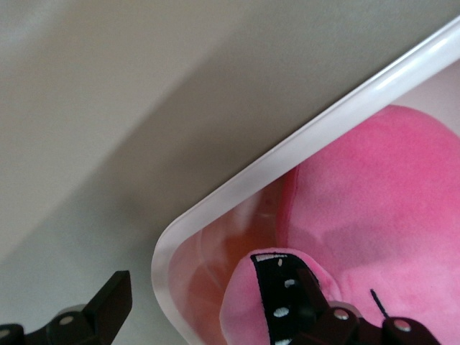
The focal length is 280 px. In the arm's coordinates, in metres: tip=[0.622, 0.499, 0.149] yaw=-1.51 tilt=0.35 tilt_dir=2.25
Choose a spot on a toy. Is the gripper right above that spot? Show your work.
Toy: pixel (369, 212)
Where the gripper would land: (255, 195)
Offset right in the picture: about 0.091 m
Offset up in the picture: about 0.027 m (measured in the arm's xy plane; from this camera angle, the point appears below the landing spot)
Picture right, in the arm's axes = (cos(yaw), sin(yaw)) = (cos(-1.51), sin(-1.51)) = (0.061, -0.998)
Picture up, in the arm's axes = (-sin(yaw), cos(yaw)) = (0.998, 0.061)
Move = offset right * picture right + offset up * picture up = 0.091 * (0.061, -0.998) + 0.027 * (0.998, 0.061) = (0.032, -0.089) m
Target = tip + move = (0.622, 0.499) + (0.032, -0.089) = (0.654, 0.410) m
Length of the move = sqrt(0.032^2 + (-0.089)^2) = 0.095 m
Lined up (within 0.02 m)? 0.095 >= 0.02, so no
